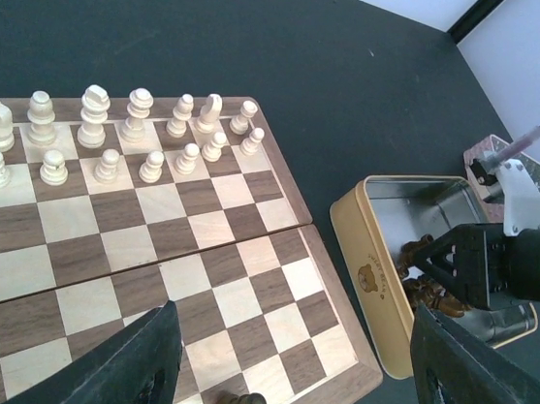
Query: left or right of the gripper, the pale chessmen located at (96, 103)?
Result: left
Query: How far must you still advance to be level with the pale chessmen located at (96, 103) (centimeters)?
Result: around 17.3 centimeters
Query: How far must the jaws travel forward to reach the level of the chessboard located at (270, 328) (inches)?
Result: around 5.5 inches
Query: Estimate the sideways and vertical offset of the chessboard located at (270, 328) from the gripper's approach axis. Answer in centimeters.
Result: 2.0 centimeters left and 13.6 centimeters down
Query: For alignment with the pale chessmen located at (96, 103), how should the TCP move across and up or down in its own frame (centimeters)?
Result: 13.1 centimeters left and 2.1 centimeters up
